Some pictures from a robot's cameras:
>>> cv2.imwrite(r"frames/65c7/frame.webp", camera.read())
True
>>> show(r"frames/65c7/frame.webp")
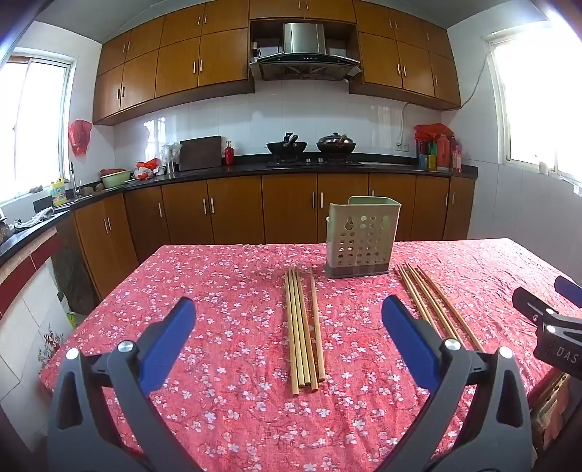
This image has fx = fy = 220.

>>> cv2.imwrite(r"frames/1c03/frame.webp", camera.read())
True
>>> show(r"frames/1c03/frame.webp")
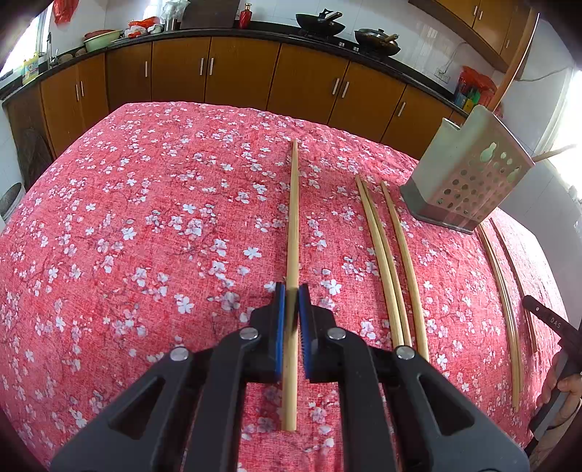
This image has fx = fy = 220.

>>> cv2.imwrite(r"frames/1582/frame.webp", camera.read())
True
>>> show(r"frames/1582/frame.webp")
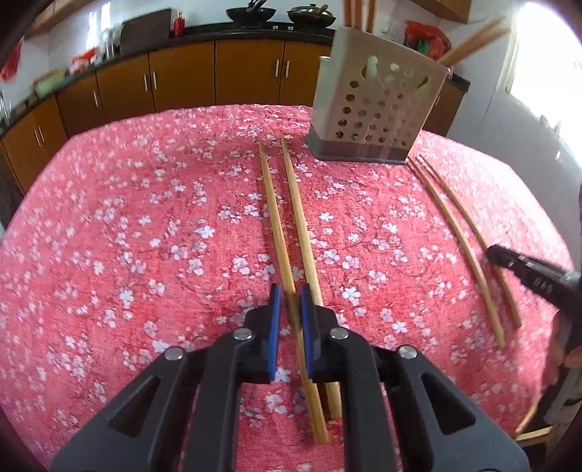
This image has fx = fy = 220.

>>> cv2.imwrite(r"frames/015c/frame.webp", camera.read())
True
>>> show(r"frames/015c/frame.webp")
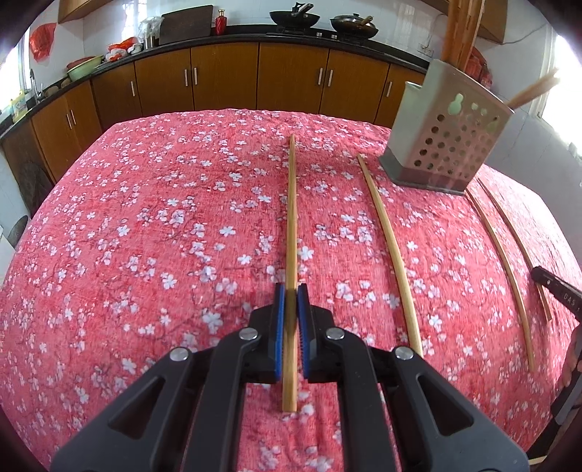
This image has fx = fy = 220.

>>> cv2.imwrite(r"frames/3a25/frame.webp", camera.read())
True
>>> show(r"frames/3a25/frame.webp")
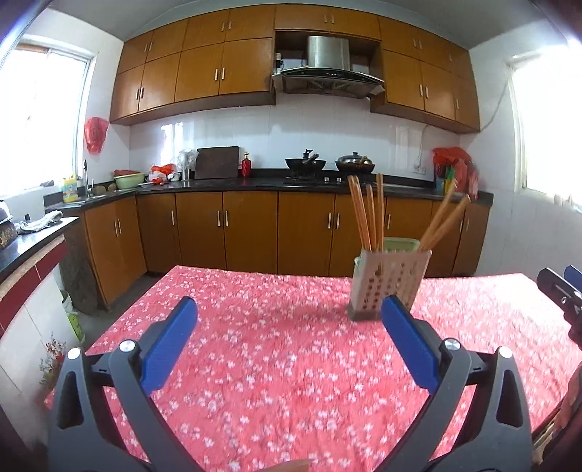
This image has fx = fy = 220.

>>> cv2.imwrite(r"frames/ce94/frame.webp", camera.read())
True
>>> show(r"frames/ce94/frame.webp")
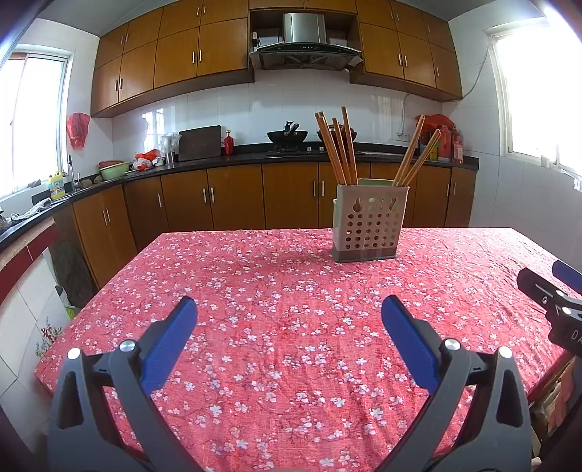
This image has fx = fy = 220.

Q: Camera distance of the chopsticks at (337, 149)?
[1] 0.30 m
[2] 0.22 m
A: 1
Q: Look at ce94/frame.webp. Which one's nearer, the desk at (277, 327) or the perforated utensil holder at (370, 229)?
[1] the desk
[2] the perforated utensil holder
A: 1
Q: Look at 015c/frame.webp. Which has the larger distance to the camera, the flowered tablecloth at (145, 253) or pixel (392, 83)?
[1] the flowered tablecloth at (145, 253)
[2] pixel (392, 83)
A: 2
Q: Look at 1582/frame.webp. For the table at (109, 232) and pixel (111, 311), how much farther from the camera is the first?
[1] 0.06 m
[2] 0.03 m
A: 2
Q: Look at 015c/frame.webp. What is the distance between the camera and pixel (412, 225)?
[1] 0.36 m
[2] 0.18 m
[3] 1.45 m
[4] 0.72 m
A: 2
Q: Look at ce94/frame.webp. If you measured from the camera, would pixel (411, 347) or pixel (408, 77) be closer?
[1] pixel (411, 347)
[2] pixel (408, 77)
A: 1
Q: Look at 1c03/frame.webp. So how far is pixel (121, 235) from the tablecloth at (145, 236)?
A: 0.02 m
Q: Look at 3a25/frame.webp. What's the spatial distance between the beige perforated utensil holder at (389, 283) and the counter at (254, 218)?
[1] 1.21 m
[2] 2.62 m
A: 1
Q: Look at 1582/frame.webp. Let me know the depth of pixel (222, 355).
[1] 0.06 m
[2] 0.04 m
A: 1
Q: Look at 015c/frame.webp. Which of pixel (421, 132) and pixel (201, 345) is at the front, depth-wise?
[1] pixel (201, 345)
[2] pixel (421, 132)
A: 1
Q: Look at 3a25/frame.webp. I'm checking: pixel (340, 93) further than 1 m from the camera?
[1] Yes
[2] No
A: 1
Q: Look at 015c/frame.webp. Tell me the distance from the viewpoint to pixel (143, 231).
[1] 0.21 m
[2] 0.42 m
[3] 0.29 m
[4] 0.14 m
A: 4
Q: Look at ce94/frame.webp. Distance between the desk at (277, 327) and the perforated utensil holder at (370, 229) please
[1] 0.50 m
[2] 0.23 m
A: 2
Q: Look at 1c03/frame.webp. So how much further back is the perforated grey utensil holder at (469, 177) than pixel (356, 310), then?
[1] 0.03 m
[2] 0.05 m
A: 1
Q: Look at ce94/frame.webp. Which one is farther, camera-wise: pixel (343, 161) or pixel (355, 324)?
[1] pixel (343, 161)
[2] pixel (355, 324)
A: 1
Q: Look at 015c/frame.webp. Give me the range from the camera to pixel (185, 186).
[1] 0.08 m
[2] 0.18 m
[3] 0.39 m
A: 2
